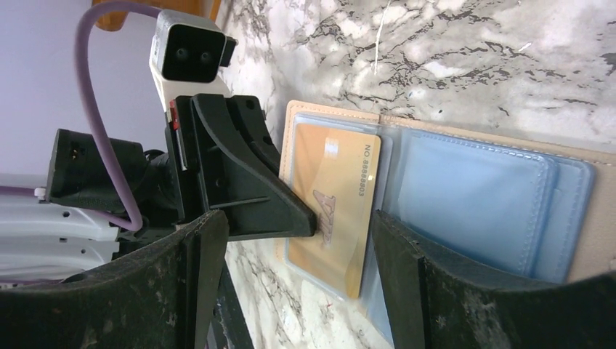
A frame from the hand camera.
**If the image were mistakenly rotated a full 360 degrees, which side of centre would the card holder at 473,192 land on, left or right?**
right

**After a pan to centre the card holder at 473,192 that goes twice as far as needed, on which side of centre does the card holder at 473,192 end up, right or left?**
left

